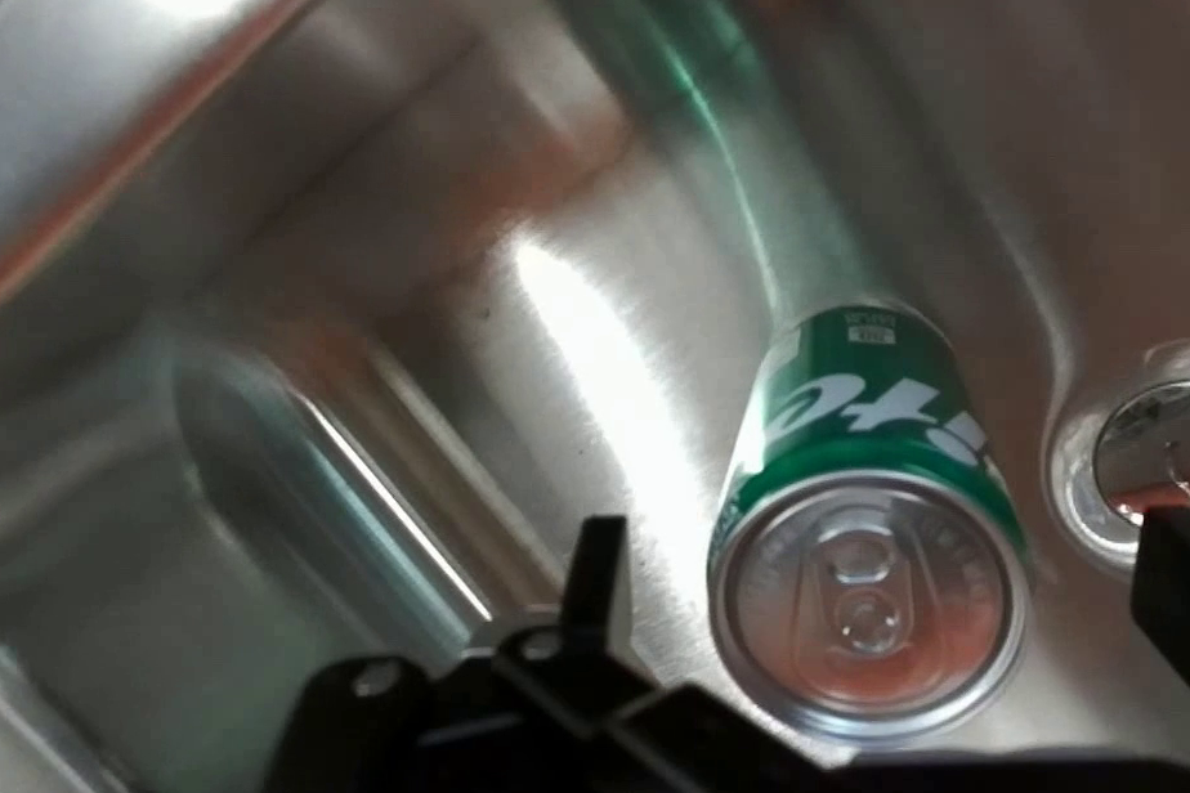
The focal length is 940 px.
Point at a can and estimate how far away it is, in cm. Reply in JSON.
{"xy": [866, 551], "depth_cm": 15.6}
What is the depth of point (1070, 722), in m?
0.276
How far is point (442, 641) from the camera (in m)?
0.256
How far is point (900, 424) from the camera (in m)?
0.164
